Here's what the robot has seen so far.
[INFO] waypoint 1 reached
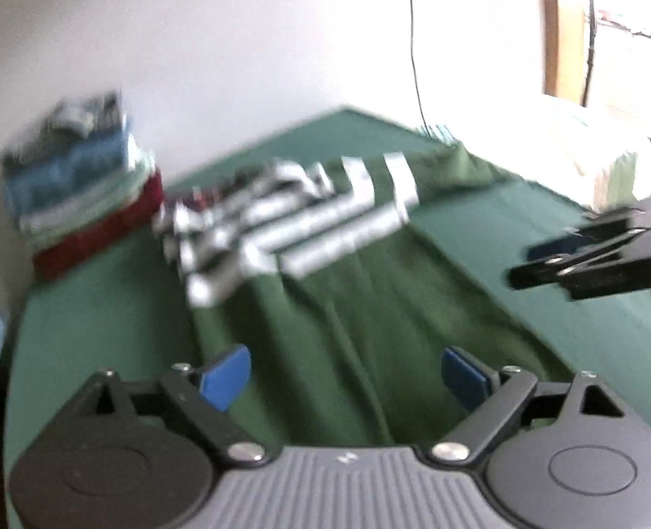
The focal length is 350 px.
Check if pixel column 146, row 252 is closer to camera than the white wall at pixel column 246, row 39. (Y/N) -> Y.
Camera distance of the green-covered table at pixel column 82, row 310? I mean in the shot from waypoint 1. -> 0.392 meters.
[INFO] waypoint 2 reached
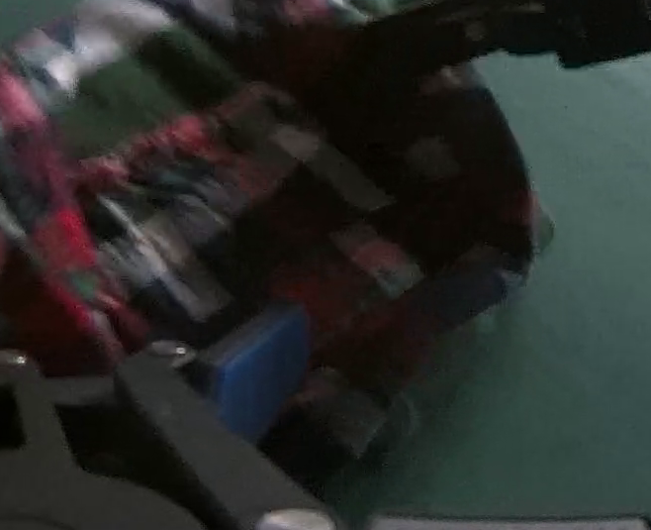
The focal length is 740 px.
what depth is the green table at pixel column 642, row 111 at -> 0.311 meters.
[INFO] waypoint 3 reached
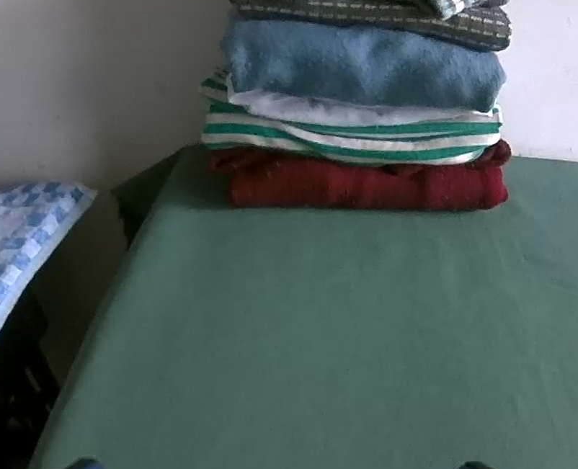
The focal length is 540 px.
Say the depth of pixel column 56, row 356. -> 0.732 meters.
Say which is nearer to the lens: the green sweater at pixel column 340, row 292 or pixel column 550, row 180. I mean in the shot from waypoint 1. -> The green sweater at pixel column 340, row 292.
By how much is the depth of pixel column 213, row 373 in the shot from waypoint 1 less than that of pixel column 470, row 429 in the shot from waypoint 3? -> 0.190 meters.
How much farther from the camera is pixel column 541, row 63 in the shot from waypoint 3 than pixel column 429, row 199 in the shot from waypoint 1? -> 0.132 meters.
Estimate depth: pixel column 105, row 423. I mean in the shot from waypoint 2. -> 0.096 meters.
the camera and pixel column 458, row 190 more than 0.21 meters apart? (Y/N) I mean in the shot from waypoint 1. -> Y.
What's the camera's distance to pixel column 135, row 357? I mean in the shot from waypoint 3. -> 0.359 meters.
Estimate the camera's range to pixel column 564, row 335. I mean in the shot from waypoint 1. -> 0.233 meters.
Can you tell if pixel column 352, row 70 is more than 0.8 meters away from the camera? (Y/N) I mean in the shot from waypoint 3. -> N.
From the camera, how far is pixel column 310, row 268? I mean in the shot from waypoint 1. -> 0.352 meters.
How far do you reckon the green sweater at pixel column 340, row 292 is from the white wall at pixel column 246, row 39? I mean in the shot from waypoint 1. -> 0.570 meters.
